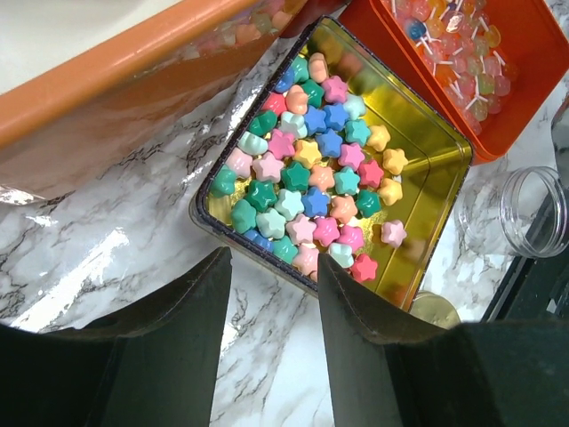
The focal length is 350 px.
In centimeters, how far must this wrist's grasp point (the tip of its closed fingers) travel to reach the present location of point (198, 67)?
9.1

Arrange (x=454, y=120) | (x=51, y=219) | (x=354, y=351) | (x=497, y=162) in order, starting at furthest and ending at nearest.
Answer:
1. (x=497, y=162)
2. (x=454, y=120)
3. (x=51, y=219)
4. (x=354, y=351)

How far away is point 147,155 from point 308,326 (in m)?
0.178

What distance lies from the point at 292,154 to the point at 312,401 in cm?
19.5

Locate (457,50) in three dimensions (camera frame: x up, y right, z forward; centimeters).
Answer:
(17.5, 17.8, 36.0)

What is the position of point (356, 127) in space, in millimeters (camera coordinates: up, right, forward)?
(74, 57, 286)

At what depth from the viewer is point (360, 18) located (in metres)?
0.281

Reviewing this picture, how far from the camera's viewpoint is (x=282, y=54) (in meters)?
0.291

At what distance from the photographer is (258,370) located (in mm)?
260

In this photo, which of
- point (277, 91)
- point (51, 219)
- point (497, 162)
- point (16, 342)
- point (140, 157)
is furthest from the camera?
point (497, 162)

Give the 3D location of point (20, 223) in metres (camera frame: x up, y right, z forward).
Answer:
(-0.004, -0.164, 0.212)

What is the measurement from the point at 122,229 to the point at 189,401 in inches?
6.83

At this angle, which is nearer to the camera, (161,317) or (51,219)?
(161,317)

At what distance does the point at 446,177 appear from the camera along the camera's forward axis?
0.299 meters

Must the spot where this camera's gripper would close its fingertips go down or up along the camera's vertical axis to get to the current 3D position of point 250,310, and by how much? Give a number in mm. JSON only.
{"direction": "down", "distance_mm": 51}

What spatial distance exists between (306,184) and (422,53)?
19.8 cm

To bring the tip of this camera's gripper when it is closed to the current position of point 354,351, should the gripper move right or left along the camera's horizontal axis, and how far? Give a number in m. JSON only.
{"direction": "right", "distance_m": 0.019}

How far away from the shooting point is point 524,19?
0.359 meters

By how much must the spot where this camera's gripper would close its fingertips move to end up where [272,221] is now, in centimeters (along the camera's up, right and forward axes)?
(1.6, -0.4, 10.2)

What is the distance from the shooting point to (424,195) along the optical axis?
1.040 ft

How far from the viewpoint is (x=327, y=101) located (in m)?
0.287

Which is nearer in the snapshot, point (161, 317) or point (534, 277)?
point (161, 317)

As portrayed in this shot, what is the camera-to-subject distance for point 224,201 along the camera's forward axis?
0.249 metres

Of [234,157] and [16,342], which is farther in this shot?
[234,157]

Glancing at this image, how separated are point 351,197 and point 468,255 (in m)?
0.159

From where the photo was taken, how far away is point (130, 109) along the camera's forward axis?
139 mm

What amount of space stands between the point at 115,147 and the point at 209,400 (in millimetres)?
132
